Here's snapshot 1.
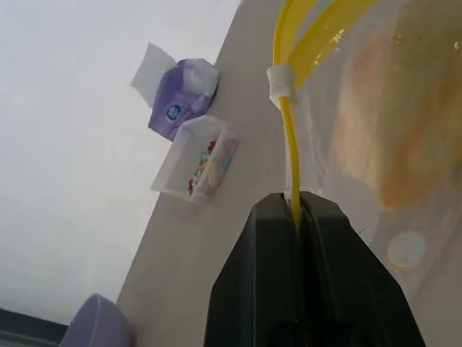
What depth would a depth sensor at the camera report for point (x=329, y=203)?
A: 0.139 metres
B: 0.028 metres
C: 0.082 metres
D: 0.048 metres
C
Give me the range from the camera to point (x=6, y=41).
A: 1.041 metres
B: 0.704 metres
B
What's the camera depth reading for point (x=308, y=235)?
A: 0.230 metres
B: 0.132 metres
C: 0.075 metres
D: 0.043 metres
C
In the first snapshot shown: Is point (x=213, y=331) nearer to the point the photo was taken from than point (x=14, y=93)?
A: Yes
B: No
A
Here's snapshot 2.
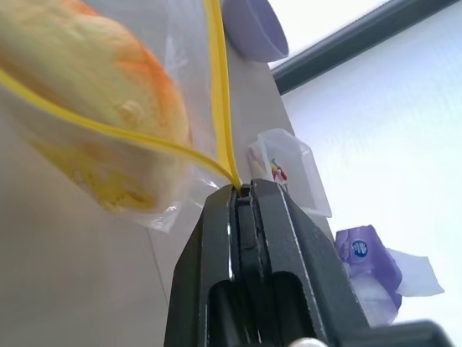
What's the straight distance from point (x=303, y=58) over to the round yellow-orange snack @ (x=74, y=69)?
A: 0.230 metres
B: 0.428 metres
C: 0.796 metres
C
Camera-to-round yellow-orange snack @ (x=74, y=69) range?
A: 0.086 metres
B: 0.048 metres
A
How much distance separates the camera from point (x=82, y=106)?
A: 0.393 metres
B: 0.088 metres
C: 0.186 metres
B
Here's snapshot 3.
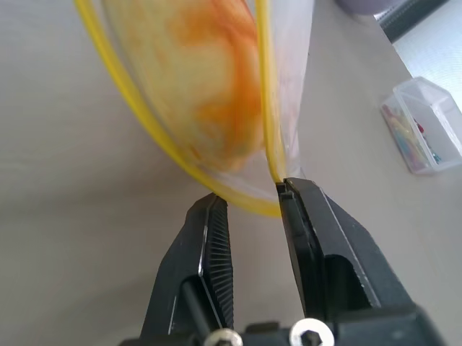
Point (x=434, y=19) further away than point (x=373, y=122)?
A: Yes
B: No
A
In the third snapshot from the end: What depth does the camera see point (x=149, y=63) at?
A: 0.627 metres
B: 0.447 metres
A
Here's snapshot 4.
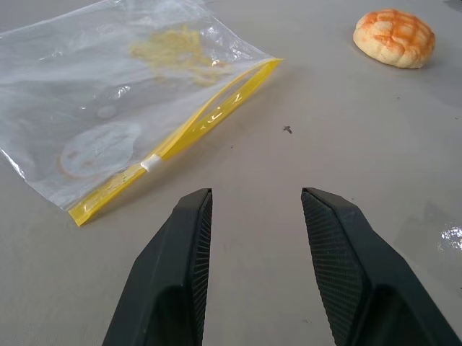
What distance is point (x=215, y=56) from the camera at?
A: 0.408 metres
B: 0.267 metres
B
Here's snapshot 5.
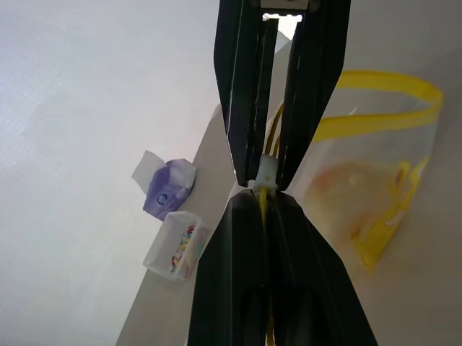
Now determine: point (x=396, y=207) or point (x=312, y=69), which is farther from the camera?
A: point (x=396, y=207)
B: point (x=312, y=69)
A
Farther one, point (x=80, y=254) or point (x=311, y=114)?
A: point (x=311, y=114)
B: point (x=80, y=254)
B
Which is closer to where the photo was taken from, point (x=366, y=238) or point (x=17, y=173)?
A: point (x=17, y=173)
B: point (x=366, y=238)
B
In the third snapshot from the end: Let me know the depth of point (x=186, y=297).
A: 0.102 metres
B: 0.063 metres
B
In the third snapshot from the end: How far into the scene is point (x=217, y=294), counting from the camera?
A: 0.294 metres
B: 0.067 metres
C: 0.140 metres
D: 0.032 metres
B
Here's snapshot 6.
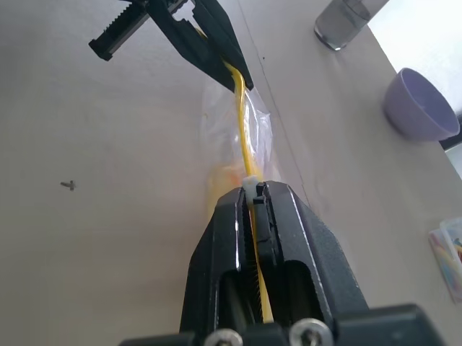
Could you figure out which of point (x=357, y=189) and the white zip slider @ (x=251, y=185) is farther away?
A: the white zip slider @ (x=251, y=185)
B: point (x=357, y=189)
B
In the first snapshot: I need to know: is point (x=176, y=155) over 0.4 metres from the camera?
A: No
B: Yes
B
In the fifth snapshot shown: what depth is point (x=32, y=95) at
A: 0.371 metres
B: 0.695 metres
B
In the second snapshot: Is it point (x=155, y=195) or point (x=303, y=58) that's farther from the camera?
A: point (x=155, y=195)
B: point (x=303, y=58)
B
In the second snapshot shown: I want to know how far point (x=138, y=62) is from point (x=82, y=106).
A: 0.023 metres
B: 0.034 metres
A
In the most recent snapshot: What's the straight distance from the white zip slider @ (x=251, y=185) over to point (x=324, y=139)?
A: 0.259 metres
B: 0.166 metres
A
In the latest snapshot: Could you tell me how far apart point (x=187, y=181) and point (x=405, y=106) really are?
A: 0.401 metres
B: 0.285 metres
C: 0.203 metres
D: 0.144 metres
A
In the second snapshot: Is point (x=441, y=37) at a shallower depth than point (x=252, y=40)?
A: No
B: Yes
A
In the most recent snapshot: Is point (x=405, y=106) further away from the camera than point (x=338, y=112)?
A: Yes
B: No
A
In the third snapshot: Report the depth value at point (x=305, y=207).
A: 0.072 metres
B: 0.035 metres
A
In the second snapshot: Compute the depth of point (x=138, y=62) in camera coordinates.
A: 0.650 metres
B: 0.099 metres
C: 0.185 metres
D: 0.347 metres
B
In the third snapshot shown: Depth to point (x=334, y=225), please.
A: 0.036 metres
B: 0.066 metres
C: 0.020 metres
B
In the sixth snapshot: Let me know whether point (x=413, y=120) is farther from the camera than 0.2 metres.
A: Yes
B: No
A
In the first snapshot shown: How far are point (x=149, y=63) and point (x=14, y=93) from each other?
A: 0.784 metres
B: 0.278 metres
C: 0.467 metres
B
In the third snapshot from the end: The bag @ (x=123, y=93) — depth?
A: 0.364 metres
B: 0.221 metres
B
